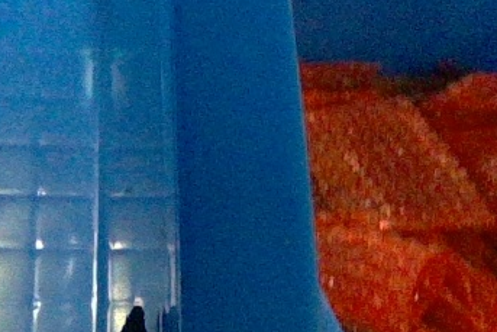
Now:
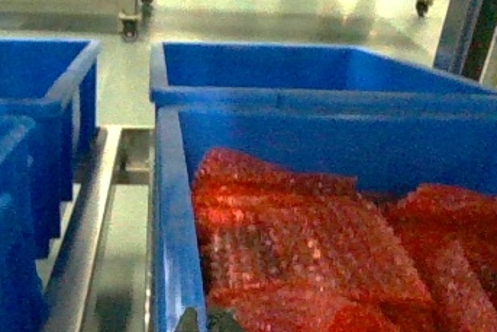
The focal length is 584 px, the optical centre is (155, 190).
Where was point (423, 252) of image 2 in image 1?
[471, 159]
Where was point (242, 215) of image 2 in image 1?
hidden
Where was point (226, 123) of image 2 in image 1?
hidden
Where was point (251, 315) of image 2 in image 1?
hidden
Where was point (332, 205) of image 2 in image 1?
[362, 104]
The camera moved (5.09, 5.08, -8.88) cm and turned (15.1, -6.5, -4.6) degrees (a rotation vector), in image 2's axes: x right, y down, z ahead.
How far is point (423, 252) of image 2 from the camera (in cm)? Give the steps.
Match in image 1: (471, 159)
Lens distortion: small
Without the rotation = (471, 159) rotated by (-15.1, 6.5, 4.6) degrees = (569, 350)
Shift in x = 569 - 423 = 146 px
Pixels from centre = 569 - 155 = 414 px
Depth = (focal length * move right - pixels from centre * move ahead) / shift = (584 * 5.09 - 414 * (-8.88)) / 146 = (2972.56 - (-3676.32)) / 146 = 6648.88 / 146 = 45.5 cm
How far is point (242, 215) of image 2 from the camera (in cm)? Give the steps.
Match in image 1: hidden, so can't triangulate
Depth: about 49.2 cm
